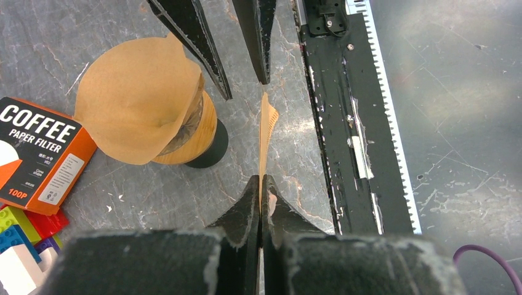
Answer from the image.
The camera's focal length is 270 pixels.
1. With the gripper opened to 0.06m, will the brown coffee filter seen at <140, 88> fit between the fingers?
No
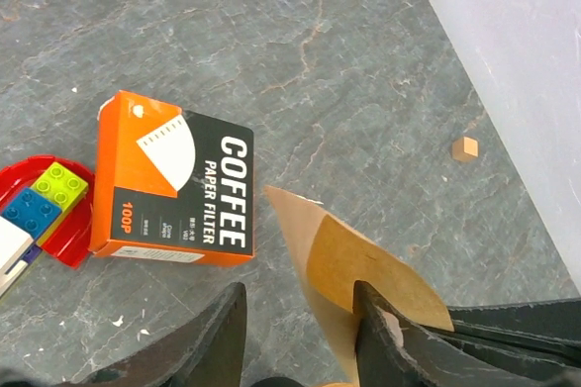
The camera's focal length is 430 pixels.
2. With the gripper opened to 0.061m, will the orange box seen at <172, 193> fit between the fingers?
No
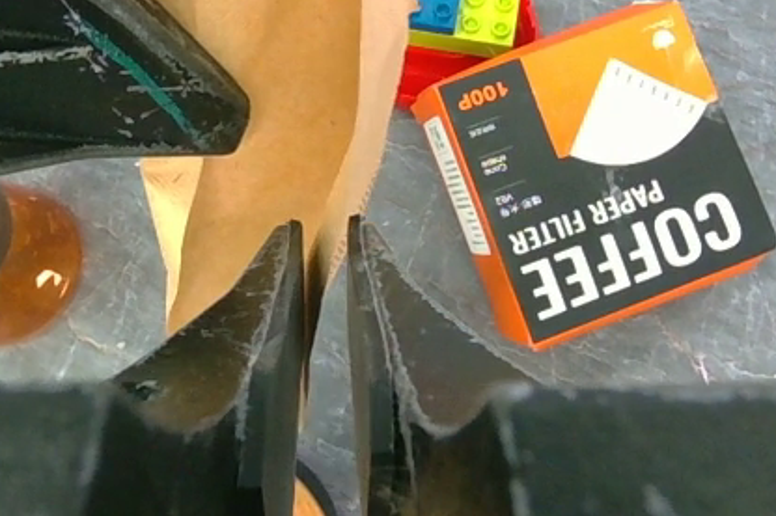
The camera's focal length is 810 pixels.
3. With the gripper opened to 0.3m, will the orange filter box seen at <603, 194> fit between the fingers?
Yes
